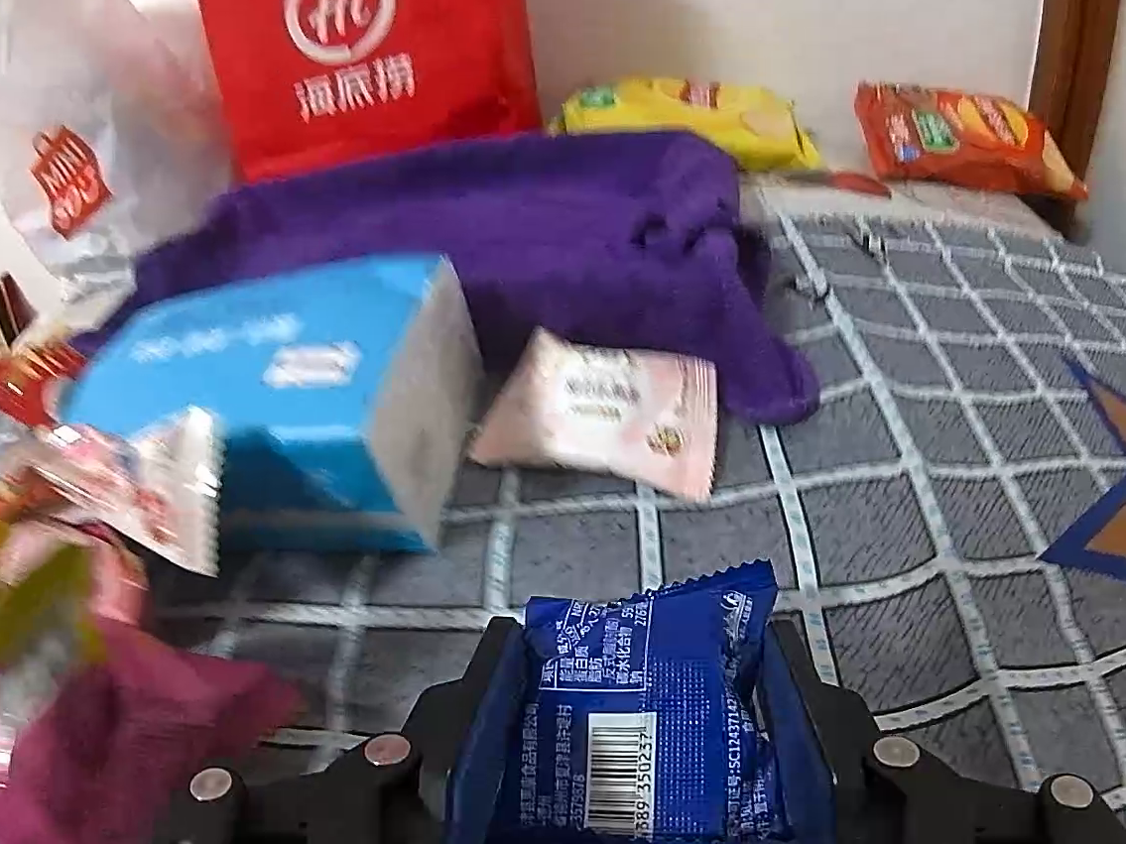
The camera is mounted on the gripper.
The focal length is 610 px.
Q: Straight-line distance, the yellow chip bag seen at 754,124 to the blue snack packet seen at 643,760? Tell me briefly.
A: Straight line: 0.404 metres.
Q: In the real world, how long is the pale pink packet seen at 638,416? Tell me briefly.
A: It's 0.075 metres long.
